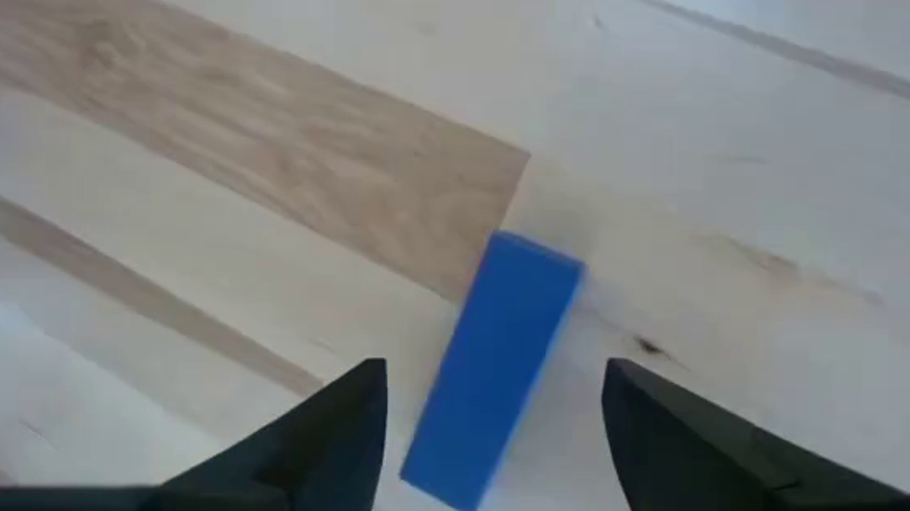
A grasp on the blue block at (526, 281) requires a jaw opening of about 2.3cm.
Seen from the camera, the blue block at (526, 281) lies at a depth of 13.0cm.
